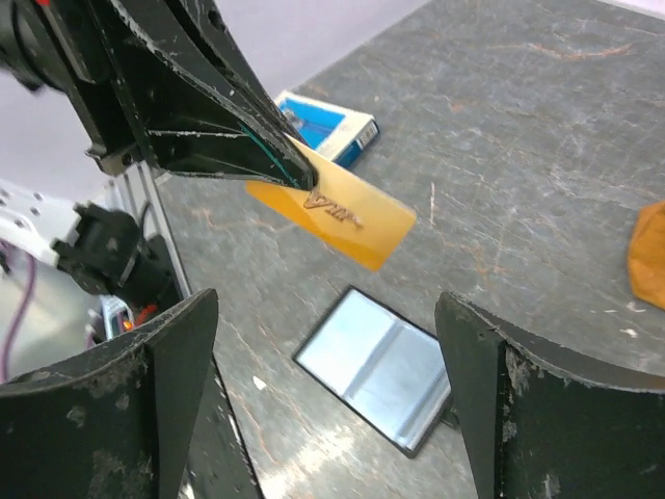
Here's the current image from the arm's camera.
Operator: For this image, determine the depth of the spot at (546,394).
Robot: 7.5 centimetres
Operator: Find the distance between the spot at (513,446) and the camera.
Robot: 8.8 centimetres
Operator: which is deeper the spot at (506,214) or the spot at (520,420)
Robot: the spot at (506,214)
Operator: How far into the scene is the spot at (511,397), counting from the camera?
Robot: 8.9 centimetres
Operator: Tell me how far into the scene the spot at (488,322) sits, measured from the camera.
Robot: 10.8 centimetres
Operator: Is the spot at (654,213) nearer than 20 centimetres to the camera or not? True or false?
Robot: false
